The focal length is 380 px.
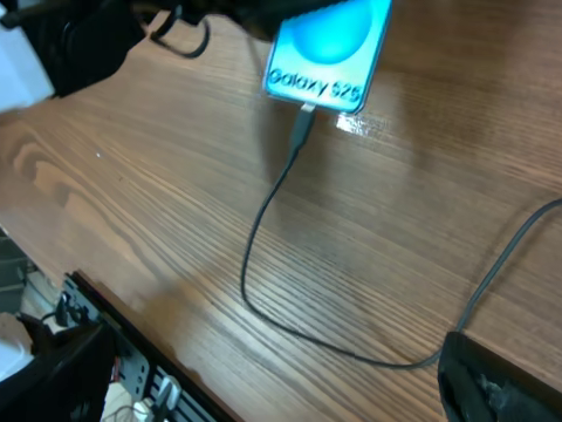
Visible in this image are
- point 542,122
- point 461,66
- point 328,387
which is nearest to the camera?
point 542,122

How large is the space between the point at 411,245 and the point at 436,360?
3.70 inches

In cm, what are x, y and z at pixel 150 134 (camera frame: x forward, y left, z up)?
(49.3, 17.1, 10.0)

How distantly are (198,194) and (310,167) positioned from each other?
0.505 feet

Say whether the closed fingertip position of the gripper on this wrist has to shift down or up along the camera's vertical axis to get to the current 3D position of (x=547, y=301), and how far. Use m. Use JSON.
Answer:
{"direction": "down", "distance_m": 0.028}

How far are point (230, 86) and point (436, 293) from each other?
29.2 centimetres

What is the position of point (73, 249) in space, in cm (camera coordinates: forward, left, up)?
(61.5, 34.1, -6.2)

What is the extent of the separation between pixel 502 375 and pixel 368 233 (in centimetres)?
26.6

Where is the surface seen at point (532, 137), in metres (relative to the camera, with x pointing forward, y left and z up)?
(0.265, -0.175, 0.051)

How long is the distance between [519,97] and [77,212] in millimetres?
601

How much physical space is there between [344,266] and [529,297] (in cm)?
14.2

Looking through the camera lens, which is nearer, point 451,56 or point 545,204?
point 545,204

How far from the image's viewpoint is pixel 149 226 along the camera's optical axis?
1.648 ft

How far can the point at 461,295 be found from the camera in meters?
0.29

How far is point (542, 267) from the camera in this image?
0.26 metres

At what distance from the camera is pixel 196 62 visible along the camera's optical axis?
443 millimetres

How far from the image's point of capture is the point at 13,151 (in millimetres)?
729

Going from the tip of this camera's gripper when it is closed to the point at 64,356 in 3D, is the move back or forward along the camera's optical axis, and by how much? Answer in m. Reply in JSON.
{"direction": "back", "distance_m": 0.020}

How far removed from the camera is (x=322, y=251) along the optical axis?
0.36 metres

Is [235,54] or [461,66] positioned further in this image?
[235,54]

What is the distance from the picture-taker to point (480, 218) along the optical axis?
284mm

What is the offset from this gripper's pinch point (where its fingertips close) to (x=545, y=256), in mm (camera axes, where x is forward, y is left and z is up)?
(168, -184, 3)

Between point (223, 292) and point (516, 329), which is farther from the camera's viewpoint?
point (223, 292)

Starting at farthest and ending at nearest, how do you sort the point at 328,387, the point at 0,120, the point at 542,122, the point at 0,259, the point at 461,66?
the point at 0,259, the point at 0,120, the point at 328,387, the point at 461,66, the point at 542,122

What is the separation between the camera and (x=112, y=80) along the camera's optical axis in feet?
1.75

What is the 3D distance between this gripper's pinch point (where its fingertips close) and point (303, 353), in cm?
30.1

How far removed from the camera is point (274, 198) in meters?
0.39
